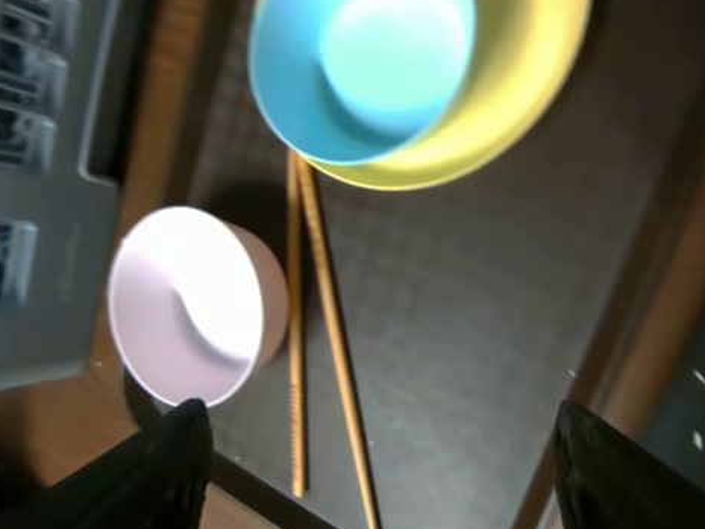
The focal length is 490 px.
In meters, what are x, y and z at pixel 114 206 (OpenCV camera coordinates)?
(-0.178, -0.043, 0.377)

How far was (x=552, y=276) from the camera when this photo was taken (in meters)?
0.248

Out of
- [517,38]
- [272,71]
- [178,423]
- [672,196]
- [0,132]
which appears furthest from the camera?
[0,132]

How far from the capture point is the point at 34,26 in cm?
29.8

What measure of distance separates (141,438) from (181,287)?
284mm

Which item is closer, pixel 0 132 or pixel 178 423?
pixel 178 423

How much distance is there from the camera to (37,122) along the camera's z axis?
12.47 inches

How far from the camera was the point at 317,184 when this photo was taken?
0.304 meters

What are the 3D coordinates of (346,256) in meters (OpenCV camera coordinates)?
(-0.003, -0.005, 0.298)

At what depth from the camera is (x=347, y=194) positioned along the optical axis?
11.66 inches

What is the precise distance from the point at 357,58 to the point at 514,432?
0.227 m

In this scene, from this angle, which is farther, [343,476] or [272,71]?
[343,476]

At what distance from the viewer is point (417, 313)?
0.281 metres

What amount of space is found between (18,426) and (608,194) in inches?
19.88

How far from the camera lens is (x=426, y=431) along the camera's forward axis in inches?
11.09

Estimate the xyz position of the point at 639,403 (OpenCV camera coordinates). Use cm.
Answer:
(14.0, 6.8, 23.2)

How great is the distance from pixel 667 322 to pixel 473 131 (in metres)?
0.133

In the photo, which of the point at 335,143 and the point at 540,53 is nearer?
the point at 540,53

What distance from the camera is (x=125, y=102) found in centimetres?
36.9

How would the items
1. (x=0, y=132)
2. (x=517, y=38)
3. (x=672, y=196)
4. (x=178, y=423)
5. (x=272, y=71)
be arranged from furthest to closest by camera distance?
(x=0, y=132) → (x=272, y=71) → (x=517, y=38) → (x=672, y=196) → (x=178, y=423)

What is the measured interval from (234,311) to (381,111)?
16.3cm

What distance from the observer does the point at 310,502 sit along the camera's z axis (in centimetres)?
31.8

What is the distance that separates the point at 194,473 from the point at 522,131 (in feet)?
0.691
